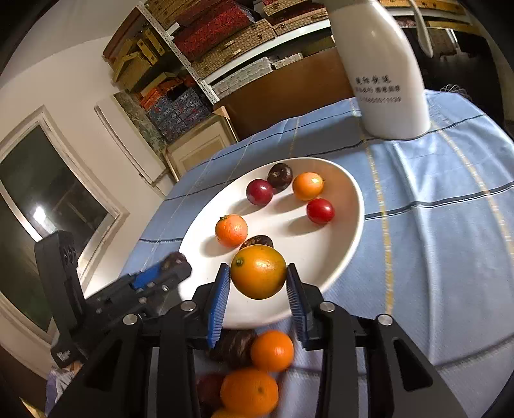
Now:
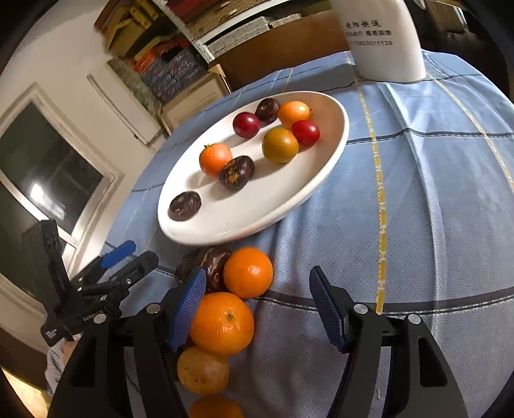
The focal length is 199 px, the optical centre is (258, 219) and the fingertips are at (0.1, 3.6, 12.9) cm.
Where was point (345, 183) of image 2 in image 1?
[357, 264]
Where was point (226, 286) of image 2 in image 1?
[254, 363]
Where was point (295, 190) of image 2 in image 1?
[314, 277]
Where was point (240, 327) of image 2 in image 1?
[269, 397]
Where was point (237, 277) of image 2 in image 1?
[264, 356]
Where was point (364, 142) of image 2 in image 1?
[374, 218]
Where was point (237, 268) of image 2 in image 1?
[263, 349]
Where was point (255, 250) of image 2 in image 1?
[279, 333]
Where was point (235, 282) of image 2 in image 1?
[261, 360]
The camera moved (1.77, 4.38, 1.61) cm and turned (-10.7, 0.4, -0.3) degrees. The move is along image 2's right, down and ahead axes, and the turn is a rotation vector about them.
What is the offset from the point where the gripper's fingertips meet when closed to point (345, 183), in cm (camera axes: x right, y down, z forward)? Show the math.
Same point in image 1: (357, 264)
Lens distortion: too large to triangulate
Depth by eye ≈ 16.2 cm
Right of the camera ≈ 7.7 cm
Down from the camera ≈ -3.2 cm
Offset = (right, down, depth) - fingertips = (7.7, -3.2, 16.2) - (0.1, 3.6, 12.9) = (7.6, -6.8, 3.3) cm
Between the fingers? no
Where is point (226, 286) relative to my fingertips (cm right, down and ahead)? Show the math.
Same point in image 1: (254, 363)
Lens distortion: large, but it has little effect on this depth
Without the rotation = (254, 363) rotated by (10.7, -0.4, 0.3) degrees = (253, 313)
Shift in x = 253 - 226 = 27 px
Pixels from centre = 253 - 258 = -5 px
Depth = (focal length * move right - pixels from centre * move ahead) / shift = (199 * 1.77 - (-5) * 1.61) / 27 = (352.23 - (-8.05)) / 27 = 360.28 / 27 = 13.3 cm
Right of the camera ≈ -2.2 cm
Down from the camera ≈ 4.7 cm
Offset = (right, down, depth) - fingertips = (-2.2, 4.7, 13.3) - (0.1, 3.6, 12.9) = (-2.3, 1.1, 0.4) cm
Between the fingers? maybe
